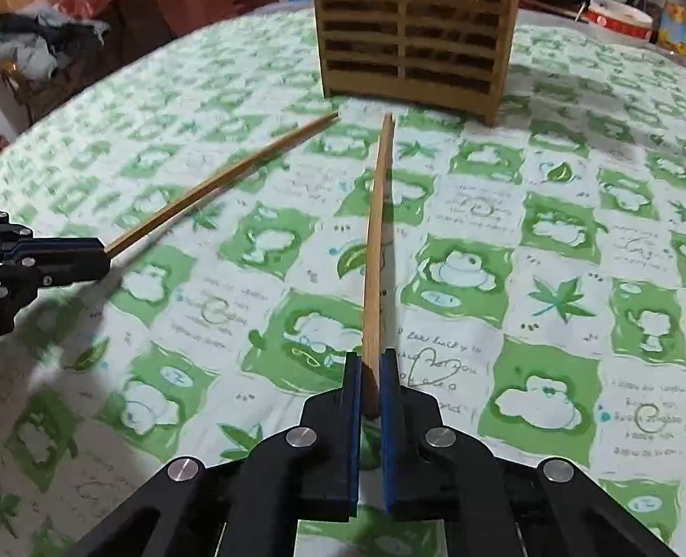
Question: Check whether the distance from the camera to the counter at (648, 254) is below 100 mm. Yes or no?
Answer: No

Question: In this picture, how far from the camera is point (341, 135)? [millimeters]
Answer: Maybe 243 mm.

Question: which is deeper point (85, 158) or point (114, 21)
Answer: Point (114, 21) is further.

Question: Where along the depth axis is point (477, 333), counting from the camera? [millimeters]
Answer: It's about 140 mm away.

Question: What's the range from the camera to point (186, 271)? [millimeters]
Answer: About 178 mm from the camera.

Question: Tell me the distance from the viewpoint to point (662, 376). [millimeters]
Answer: I'd estimate 112 mm.

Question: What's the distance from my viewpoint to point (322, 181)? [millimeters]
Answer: 211 mm.

